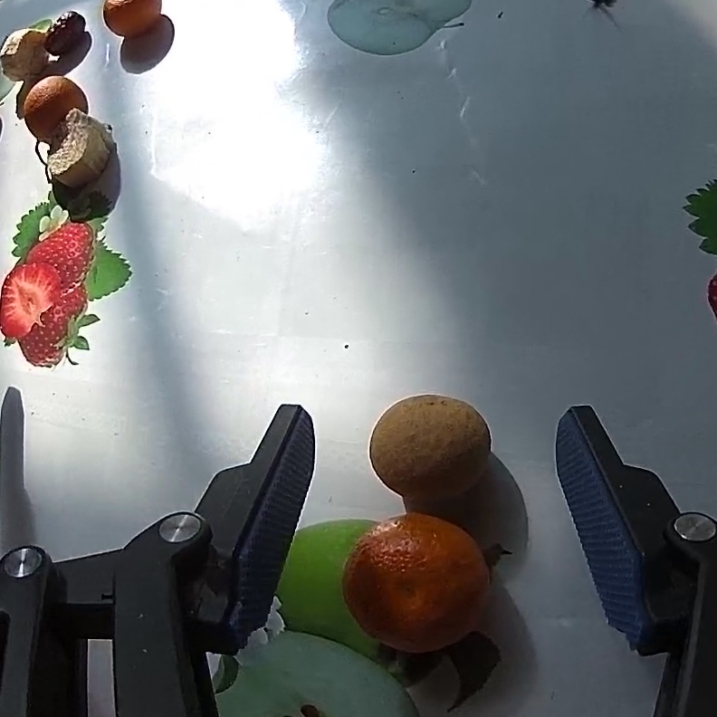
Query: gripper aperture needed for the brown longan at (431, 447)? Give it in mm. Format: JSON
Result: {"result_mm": 28}
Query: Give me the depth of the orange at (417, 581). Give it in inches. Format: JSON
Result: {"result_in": 4.1}
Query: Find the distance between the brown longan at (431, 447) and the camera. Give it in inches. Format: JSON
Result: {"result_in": 4.8}
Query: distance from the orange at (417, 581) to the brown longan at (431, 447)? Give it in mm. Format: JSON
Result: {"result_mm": 30}
